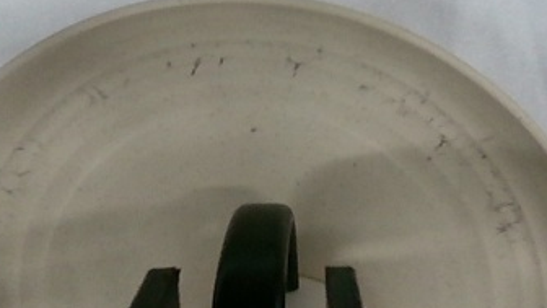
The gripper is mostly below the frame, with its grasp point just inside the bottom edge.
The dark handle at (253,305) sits 0.026 m from the gripper's fingertips.
